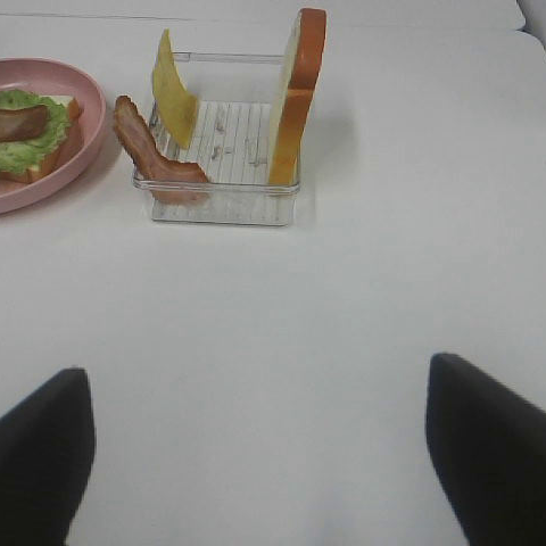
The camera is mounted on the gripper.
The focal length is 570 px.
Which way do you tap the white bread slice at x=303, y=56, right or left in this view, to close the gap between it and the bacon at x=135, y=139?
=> Left.
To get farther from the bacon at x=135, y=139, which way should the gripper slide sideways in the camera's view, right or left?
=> Right.
